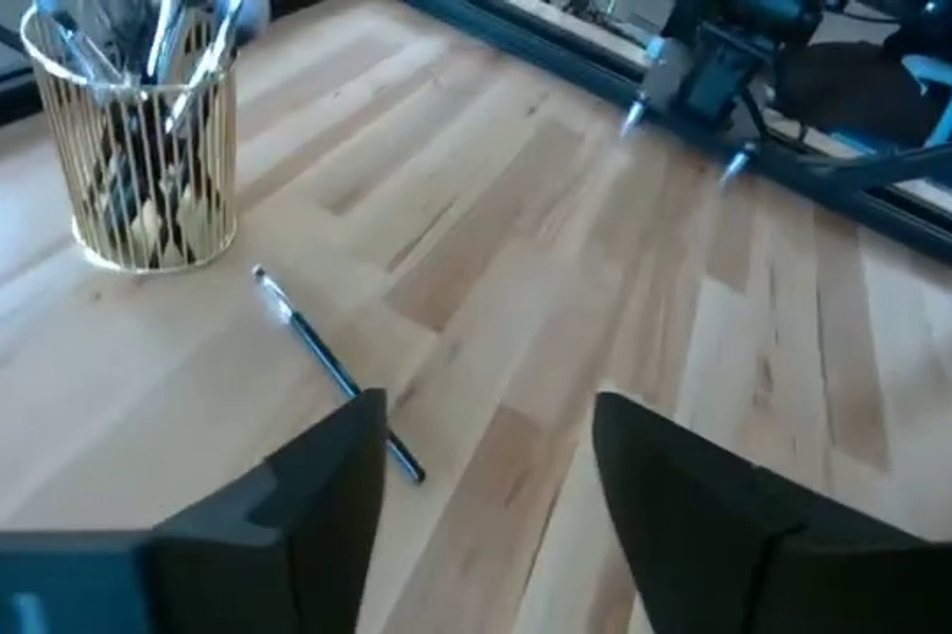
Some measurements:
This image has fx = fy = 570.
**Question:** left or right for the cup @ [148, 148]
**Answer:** Left.

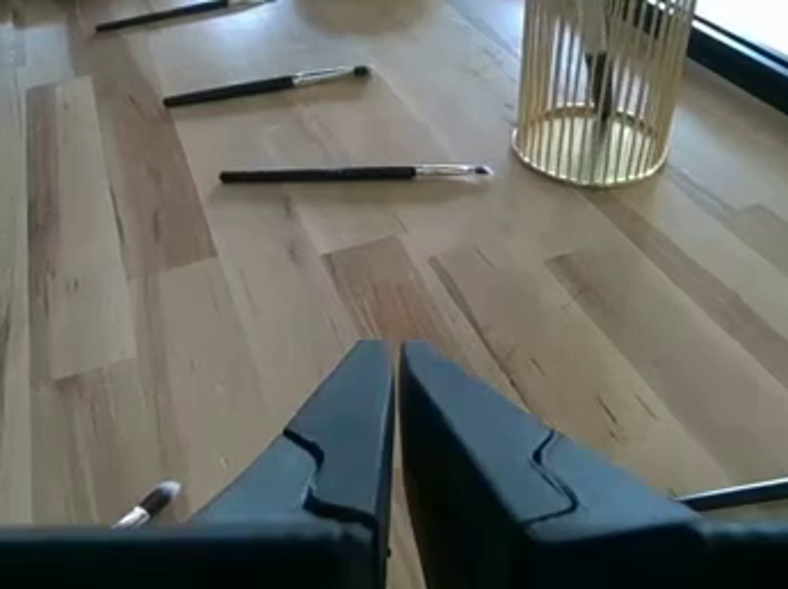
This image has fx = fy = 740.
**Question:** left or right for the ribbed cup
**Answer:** Right.

